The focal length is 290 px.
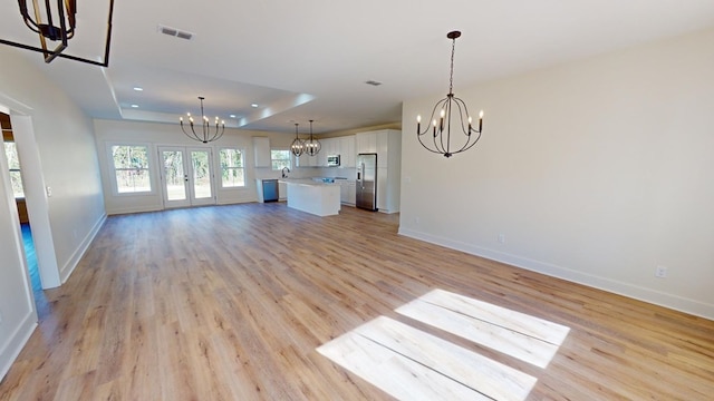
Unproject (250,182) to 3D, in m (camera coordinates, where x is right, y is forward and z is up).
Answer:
(-3.67, 9.86, 0.63)

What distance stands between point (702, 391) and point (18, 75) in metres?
6.04

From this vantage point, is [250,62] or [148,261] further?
[148,261]

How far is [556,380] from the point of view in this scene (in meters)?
1.90

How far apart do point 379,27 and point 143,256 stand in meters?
4.45

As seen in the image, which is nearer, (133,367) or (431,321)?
(133,367)

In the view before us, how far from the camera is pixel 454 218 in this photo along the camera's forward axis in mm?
4578

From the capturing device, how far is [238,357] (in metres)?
2.12

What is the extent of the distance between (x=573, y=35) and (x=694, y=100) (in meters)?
1.23

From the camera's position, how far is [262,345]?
7.36ft

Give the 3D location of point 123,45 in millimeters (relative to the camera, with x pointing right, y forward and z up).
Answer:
(-2229, 2730, 1484)

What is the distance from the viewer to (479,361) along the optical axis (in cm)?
208

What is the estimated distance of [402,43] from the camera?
2766 mm

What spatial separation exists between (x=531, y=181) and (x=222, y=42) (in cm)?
385

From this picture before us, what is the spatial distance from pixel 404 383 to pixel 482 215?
9.71ft

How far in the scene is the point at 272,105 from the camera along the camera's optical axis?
641 centimetres

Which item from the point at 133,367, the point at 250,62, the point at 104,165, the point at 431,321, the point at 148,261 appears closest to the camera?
the point at 133,367

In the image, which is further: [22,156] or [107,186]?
[107,186]

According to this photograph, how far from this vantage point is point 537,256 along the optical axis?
3.69m

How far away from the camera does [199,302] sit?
114 inches

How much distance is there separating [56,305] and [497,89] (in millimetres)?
5585

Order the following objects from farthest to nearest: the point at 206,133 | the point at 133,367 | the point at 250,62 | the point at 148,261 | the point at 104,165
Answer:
the point at 206,133
the point at 104,165
the point at 148,261
the point at 250,62
the point at 133,367

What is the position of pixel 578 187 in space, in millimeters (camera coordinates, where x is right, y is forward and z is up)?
(2532, 3273, 147)
